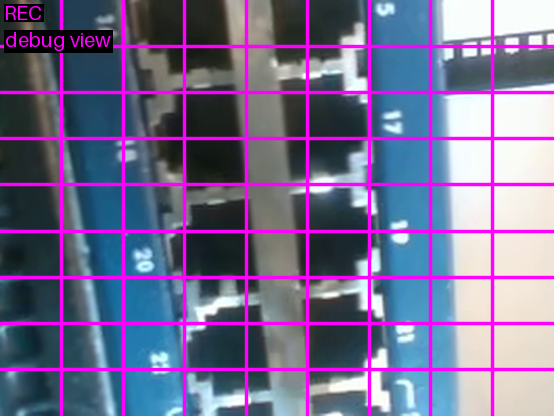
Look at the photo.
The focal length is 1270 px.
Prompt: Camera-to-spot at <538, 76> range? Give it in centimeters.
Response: It's 87 cm away.

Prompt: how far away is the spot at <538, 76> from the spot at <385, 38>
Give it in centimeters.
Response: It's about 75 cm.

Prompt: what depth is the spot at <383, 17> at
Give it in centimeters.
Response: It's about 15 cm away.

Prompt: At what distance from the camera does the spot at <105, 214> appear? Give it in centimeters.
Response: Roughly 15 cm.

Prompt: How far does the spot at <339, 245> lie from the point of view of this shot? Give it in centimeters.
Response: Looks like 16 cm.

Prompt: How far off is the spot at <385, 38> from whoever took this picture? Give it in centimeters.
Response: It's about 15 cm away.

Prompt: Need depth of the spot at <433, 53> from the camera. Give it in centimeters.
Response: Its depth is about 15 cm.

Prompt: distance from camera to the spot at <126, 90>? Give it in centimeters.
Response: It's about 15 cm away.

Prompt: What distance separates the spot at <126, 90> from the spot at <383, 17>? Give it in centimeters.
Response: Somewhere around 3 cm.

